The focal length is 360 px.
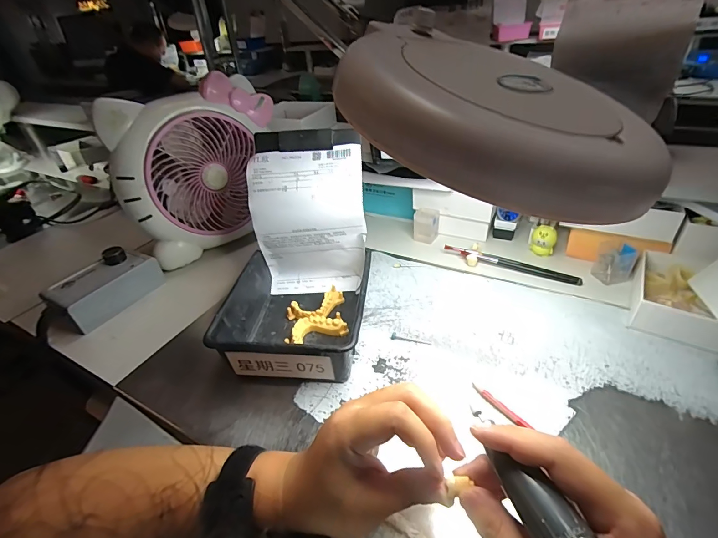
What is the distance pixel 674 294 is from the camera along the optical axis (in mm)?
456

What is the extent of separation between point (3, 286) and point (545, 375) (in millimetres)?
825

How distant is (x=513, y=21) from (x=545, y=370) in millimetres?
2128

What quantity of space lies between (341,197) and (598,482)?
1.192 ft

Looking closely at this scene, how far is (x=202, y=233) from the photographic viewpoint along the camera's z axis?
0.601m

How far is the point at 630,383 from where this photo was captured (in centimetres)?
36.8

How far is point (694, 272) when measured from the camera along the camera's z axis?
0.451 metres

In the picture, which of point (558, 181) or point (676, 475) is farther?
point (676, 475)

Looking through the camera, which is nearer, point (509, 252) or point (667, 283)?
point (667, 283)

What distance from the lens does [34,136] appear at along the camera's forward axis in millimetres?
1267

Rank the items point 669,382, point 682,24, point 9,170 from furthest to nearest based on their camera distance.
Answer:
1. point 9,170
2. point 682,24
3. point 669,382

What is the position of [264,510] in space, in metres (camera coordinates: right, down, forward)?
(-0.065, 0.166, 0.250)

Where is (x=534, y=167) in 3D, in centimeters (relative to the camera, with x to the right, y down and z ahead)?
(9.7, -5.6, 20.1)

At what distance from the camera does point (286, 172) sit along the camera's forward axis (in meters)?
0.465

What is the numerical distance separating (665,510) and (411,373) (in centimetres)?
22.7

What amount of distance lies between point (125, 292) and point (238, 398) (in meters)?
0.270

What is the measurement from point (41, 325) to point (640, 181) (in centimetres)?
63.1

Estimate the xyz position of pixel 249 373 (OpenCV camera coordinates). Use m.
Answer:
(-0.120, 0.115, 0.398)

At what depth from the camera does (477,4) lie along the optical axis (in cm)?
54.9

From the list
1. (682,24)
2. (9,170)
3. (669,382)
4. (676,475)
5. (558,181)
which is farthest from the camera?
(9,170)

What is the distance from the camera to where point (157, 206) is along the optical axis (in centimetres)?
55.1

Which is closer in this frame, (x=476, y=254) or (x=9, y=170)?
(x=476, y=254)

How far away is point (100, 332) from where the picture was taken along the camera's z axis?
0.500 m
